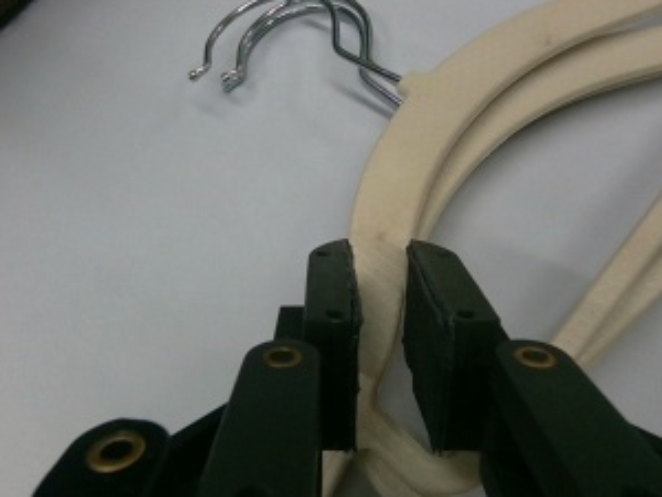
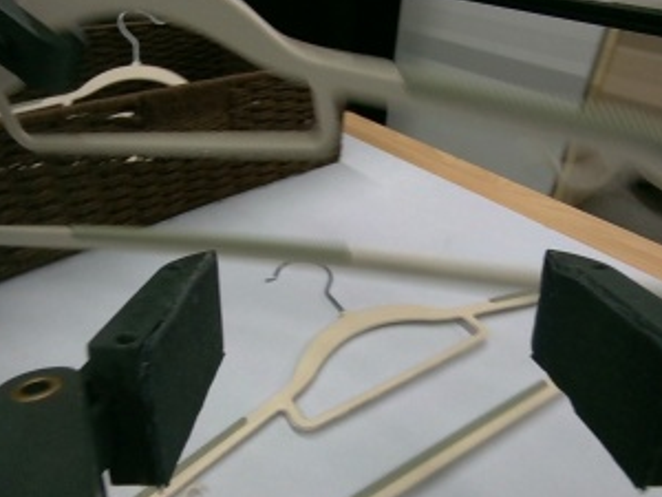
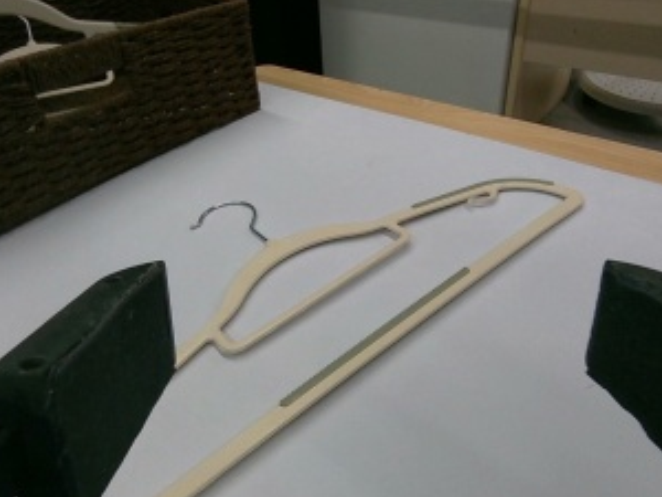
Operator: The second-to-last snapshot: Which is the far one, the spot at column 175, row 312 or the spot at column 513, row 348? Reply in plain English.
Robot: The spot at column 513, row 348, it's more distant.
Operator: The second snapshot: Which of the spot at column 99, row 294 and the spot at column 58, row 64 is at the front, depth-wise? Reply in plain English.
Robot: That's the spot at column 58, row 64.
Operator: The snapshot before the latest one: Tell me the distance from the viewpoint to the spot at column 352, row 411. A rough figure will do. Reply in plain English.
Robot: Estimated at 29 centimeters.
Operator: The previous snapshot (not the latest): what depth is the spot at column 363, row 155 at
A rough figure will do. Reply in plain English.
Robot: About 58 centimeters from the camera.
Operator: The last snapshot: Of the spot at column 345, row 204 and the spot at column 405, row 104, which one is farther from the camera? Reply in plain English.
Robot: That's the spot at column 405, row 104.
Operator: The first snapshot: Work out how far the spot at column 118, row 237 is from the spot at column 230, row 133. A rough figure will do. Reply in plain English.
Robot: ~5 centimeters
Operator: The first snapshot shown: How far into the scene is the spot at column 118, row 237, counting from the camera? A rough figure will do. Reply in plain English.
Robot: It's roughly 16 centimeters from the lens.
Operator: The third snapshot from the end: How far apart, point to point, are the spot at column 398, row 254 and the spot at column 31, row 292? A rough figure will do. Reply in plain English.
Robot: roughly 13 centimeters
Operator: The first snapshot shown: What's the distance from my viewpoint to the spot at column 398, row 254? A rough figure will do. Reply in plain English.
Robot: Somewhere near 10 centimeters.
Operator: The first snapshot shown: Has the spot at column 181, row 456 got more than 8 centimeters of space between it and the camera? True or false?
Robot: false
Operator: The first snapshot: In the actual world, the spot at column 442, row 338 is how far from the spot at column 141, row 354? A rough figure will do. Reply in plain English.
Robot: They're about 10 centimeters apart.
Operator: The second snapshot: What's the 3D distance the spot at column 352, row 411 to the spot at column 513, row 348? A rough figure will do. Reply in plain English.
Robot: Best guess: 13 centimeters.
